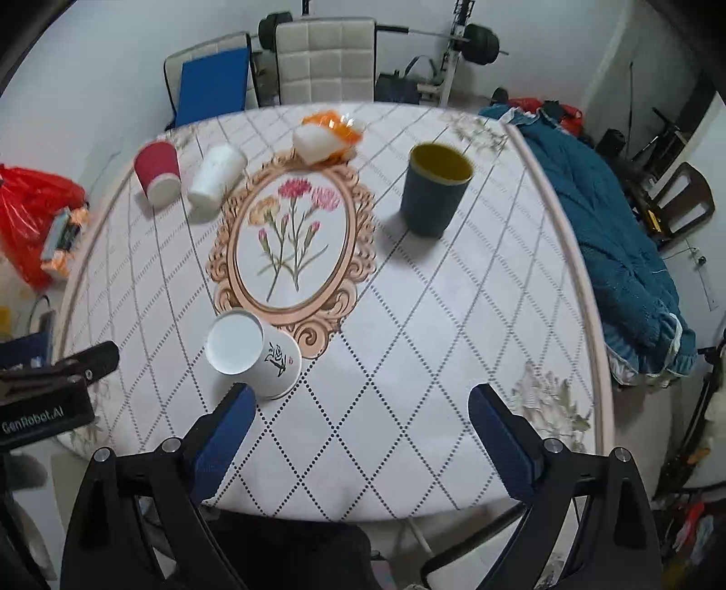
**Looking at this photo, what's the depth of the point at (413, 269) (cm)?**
32.5 centimeters

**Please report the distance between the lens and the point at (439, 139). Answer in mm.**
432 millimeters

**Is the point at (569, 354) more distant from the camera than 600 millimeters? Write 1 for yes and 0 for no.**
0

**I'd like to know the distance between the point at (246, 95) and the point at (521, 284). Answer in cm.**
115.2 centimeters

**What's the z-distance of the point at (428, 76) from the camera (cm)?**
157.3 centimeters

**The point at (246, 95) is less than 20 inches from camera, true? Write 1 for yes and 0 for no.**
0

